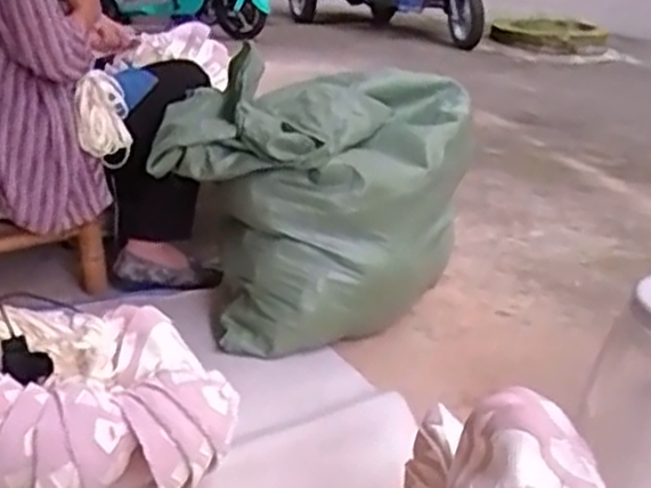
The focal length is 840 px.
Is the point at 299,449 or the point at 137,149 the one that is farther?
the point at 137,149

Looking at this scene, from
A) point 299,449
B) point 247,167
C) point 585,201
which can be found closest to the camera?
point 299,449

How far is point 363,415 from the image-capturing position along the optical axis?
1280 mm

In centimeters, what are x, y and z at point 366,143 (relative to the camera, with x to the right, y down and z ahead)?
(7.6, -18.7, 154.3)

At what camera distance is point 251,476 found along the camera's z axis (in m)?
1.186

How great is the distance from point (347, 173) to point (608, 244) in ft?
3.706

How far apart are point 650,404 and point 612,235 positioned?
1.338 meters

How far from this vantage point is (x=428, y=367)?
1531 millimetres

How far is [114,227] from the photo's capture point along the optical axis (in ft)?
6.121

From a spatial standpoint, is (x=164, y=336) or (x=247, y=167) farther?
(x=247, y=167)

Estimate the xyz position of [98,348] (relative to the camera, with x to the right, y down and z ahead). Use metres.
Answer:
(-0.311, 0.143, 1.153)

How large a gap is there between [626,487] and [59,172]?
1.072 metres

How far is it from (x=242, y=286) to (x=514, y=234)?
1.035 meters

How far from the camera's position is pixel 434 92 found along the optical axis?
5.607ft

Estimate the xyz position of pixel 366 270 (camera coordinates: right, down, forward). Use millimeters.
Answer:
(72, 47, 1471)

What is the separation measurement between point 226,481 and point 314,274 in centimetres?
41.1

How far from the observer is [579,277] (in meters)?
2.037

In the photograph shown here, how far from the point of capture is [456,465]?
2.914ft

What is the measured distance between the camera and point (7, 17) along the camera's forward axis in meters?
1.366

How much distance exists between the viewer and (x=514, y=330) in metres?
1.750

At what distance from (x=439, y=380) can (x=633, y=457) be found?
1.570ft

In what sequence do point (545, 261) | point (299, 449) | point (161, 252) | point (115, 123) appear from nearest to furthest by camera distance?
point (299, 449), point (115, 123), point (161, 252), point (545, 261)
